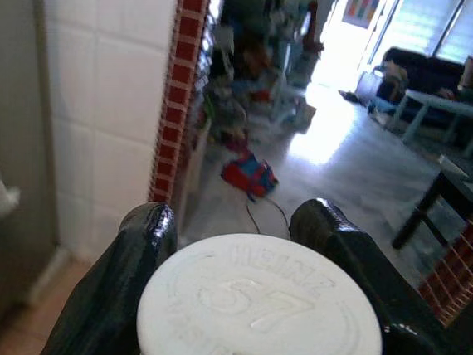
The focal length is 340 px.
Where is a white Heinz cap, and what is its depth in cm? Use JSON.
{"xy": [246, 315], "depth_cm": 5.7}
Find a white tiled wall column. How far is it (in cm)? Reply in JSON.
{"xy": [106, 45], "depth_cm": 76.3}
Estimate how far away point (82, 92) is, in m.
0.827
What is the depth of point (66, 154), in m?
0.909
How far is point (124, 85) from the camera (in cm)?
79.7
